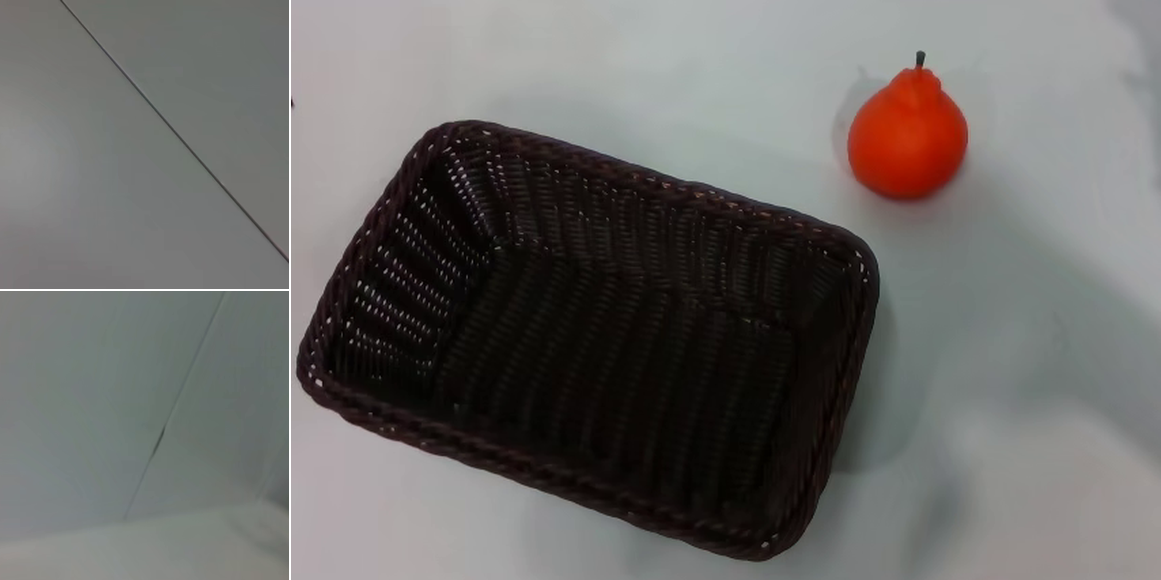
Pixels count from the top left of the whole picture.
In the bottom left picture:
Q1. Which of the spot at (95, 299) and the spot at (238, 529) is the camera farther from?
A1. the spot at (238, 529)

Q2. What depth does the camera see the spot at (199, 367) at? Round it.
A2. 62 centimeters

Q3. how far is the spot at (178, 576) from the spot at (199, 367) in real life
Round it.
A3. 27 centimeters

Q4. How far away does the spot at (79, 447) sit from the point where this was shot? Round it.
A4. 55 centimeters

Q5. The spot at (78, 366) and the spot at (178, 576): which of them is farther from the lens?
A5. the spot at (178, 576)

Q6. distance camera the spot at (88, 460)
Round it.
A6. 57 centimeters

